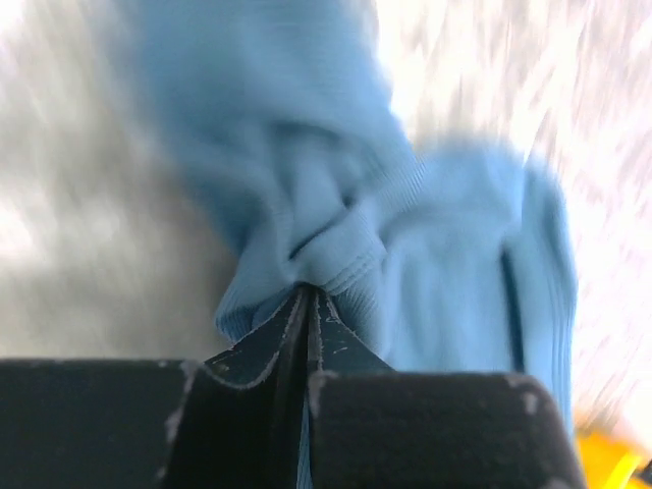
How far apart sideways are the gripper tips and the cloth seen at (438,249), and in what direction? -> Looks like 62 millimeters to the right.
